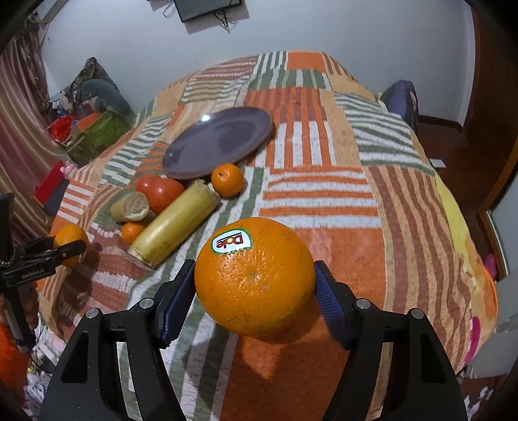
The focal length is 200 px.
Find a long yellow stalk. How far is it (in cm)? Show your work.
Position in the image: (175, 227)
Opposite edges: (163, 210), (189, 237)
Size in pixels = √((189 - 163)² + (237 - 210)²) = 37 px
Real size ≈ 3.8 cm
Distance = focal length × real size / size in pixels = 200 × 3.8 / 37 = 20.5 cm
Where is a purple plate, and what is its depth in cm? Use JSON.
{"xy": [220, 142], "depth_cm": 31.2}
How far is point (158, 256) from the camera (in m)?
0.180
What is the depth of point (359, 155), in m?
0.223
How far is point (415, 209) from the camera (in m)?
0.159
